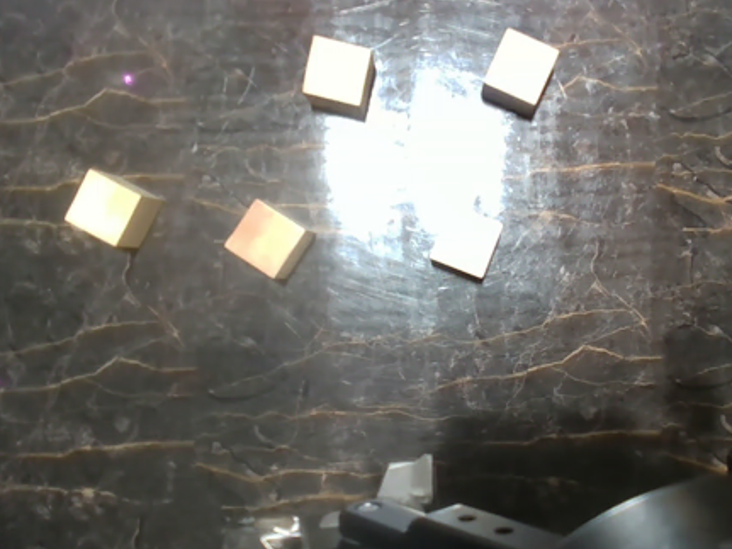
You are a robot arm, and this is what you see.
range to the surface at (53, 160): 0.444 meters
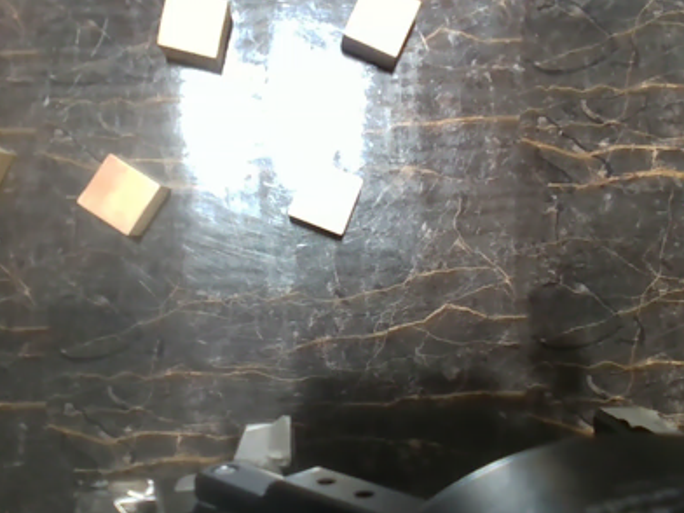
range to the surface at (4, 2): 0.412 meters
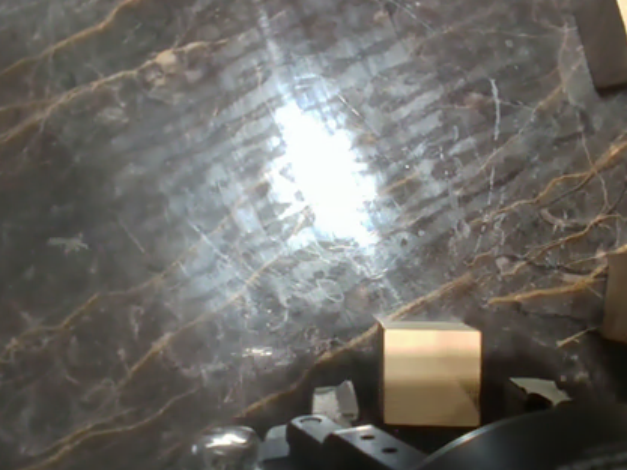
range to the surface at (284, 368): 0.240 meters
